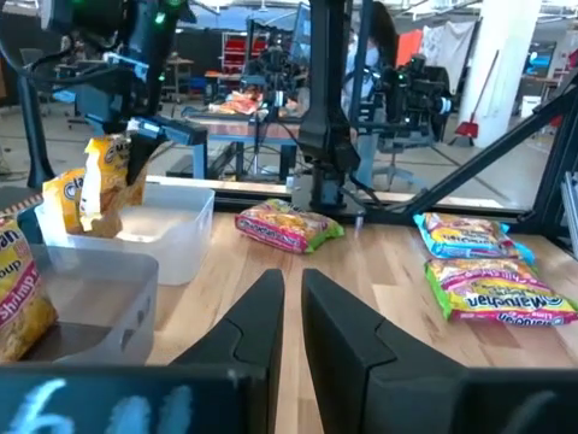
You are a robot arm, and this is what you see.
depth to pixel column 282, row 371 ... 0.343 m.
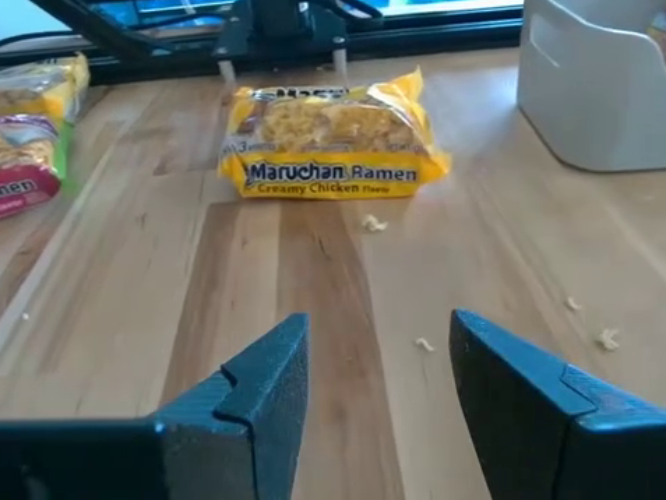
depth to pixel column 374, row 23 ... 0.449 m.
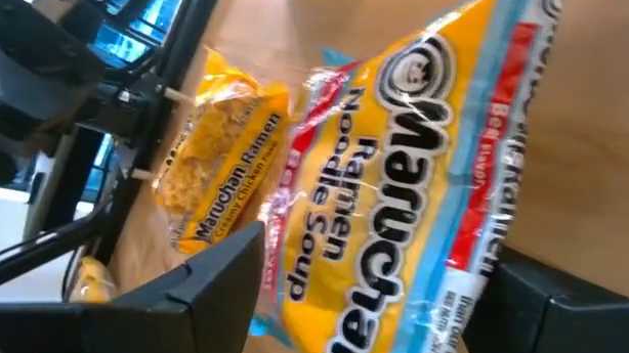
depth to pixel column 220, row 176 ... 0.229 m.
